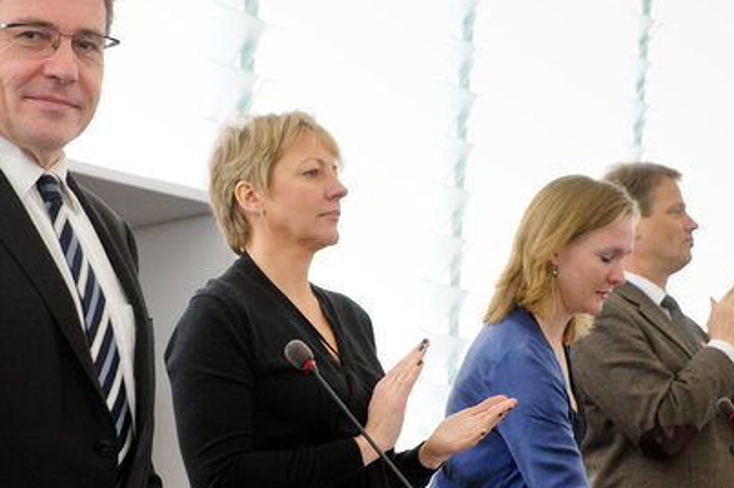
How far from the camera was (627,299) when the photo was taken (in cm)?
272

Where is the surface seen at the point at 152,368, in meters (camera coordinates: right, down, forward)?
(-0.23, 0.13, 1.54)

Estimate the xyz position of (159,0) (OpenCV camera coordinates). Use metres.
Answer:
(-0.58, -0.67, 4.01)

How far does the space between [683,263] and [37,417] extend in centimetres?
179

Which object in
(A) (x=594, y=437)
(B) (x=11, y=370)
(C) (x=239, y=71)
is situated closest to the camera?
(B) (x=11, y=370)

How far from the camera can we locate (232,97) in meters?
4.05

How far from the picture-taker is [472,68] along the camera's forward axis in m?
4.87

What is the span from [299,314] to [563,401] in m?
0.45

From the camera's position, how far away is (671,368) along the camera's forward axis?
105 inches

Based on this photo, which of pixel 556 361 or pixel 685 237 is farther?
pixel 685 237

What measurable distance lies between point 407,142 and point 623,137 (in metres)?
1.13

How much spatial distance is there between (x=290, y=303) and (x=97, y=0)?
2.16 feet

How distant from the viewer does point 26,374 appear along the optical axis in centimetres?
137

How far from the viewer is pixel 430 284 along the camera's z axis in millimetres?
4539

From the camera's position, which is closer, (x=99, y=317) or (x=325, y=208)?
(x=99, y=317)

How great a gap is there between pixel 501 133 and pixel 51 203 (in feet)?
11.5

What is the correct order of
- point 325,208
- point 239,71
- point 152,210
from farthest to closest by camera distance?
1. point 239,71
2. point 152,210
3. point 325,208

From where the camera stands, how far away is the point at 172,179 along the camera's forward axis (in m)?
3.88

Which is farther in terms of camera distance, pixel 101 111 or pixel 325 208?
pixel 101 111

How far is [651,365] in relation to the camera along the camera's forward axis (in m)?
2.60

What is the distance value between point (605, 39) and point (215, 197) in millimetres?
3442

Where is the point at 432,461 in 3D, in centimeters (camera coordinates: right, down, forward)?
(9, 31, 203)

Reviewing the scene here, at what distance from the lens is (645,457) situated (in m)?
2.59
